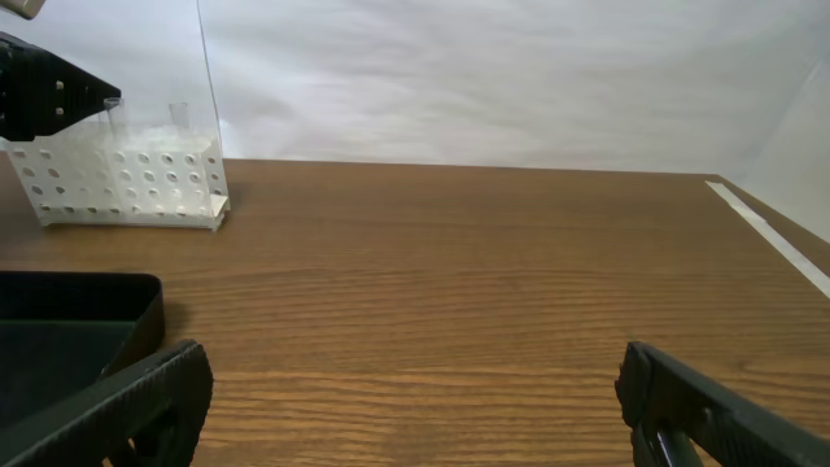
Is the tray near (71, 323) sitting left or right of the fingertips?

left

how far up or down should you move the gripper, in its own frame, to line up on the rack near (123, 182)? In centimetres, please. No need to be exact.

8 centimetres down

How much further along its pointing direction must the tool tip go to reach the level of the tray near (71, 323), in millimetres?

about 180 millimetres

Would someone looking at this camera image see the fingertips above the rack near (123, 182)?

no

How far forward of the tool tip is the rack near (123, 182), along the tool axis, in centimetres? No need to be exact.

about 32 centimetres

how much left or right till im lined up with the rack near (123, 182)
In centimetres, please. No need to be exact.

30 centimetres left

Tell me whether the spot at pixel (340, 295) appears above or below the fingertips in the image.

above

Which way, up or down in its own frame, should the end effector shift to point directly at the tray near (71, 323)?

down

